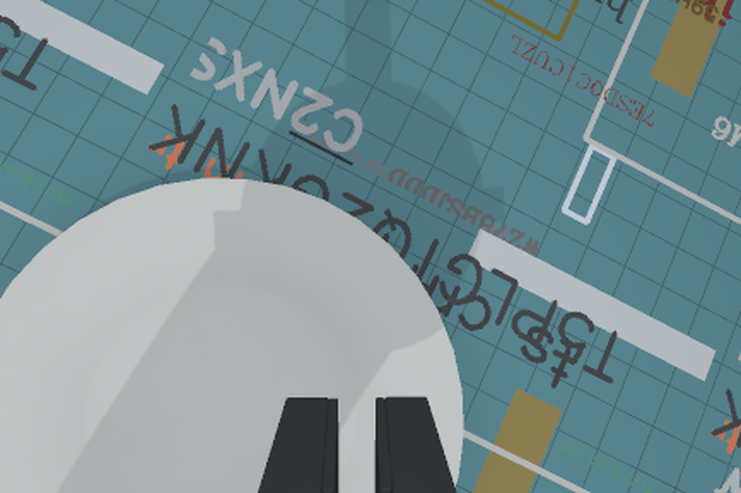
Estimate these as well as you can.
### What is the lateral distance, with direction, from the gripper tips to the plate at pixel [188, 369]? Round it.
About 2 in left, I think.

### What is the separation between the fingertips and pixel [2, 108]? Round it.
The fingertips are 7 in from pixel [2, 108].

### Work out how far the plate at pixel [188, 369] is from the camera's viewpoint. Round it.
Roughly 9 in from the viewpoint.

### Is pixel [175, 173] to the gripper's left or to its right?
The answer is left.

### From the wrist camera view, how far is pixel [132, 111] from the fingertips? Round it.
7 in from the fingertips.

### Robot, how far forward along the gripper's pointing direction is pixel [175, 173] from your fingertips? Round it.
Roughly 5 in.

### I'd like to know the vertical offset, gripper frame, from my fingers' line to pixel [175, 173]. Round it.
That's 1 in up, gripper frame.

